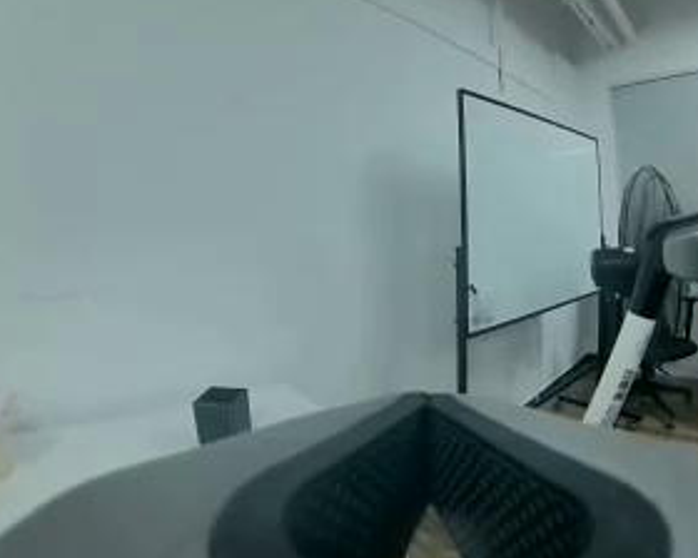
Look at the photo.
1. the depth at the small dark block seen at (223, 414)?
Somewhere near 29.4 in.
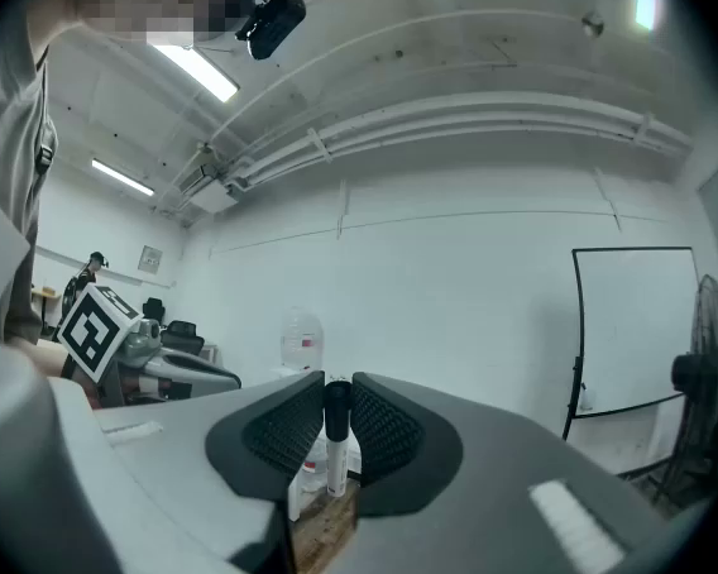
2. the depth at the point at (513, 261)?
Somewhere near 43.9 in.
